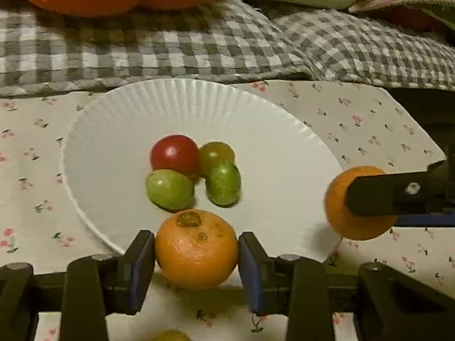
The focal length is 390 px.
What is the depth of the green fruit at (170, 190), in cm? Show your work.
Real span: about 3.3 cm
Edges: (146, 190), (193, 190)
Apparent span = 193 - 146 = 47 px
Depth = focal length * real span / apparent span = 390 * 3.3 / 47 = 27.4 cm
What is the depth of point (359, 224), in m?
0.18
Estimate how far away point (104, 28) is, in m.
0.39
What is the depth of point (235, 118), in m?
0.35
